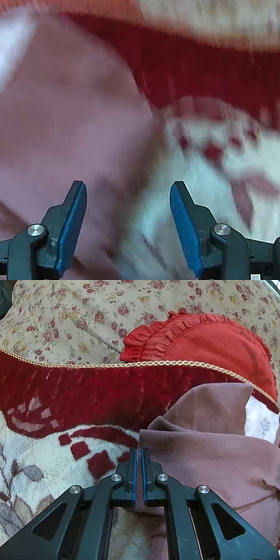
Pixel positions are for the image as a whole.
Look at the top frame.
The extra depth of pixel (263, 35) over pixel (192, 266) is 165mm.
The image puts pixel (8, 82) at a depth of 161mm.
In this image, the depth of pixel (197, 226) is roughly 83mm.
